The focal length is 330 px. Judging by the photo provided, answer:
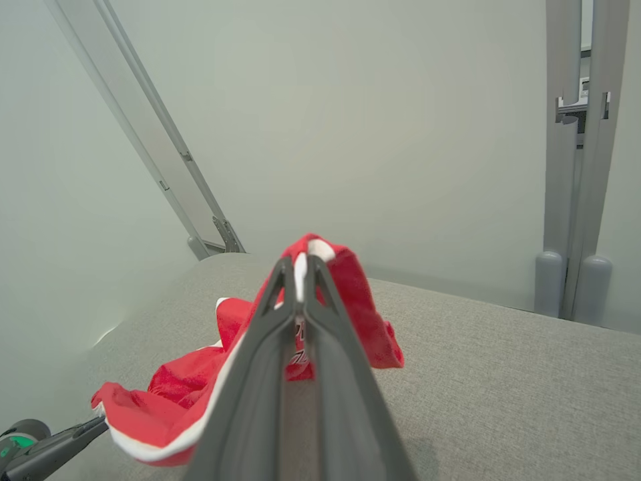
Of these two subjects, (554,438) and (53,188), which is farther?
(53,188)

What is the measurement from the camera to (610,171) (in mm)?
452

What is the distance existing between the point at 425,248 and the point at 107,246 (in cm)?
85.4

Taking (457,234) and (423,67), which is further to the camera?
(457,234)

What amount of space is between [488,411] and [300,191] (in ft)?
2.082

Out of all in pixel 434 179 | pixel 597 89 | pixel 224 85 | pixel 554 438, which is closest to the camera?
pixel 554 438

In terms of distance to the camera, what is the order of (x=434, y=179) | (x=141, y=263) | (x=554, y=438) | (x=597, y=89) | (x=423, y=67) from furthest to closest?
(x=141, y=263), (x=434, y=179), (x=423, y=67), (x=597, y=89), (x=554, y=438)

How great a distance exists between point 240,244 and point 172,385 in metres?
0.858

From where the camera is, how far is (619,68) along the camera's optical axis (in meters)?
0.383

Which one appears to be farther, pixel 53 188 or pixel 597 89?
pixel 53 188

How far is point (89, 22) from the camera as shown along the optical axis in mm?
776

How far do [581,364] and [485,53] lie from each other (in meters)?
0.383

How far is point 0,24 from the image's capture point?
2.083 ft

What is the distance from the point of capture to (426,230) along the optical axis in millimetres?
677

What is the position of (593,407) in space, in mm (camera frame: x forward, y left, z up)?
(261, -208, -128)

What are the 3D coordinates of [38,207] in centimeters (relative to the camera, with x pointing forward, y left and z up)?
(75.1, 70.9, 8.3)

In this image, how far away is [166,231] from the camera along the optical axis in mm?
1033

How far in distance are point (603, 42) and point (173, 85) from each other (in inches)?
34.87

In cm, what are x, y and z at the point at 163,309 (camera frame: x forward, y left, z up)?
(56.5, 27.9, -12.4)

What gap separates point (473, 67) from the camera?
0.463 metres

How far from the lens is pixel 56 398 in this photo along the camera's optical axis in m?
0.466

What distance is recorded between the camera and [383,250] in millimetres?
784

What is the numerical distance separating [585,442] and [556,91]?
0.397 meters
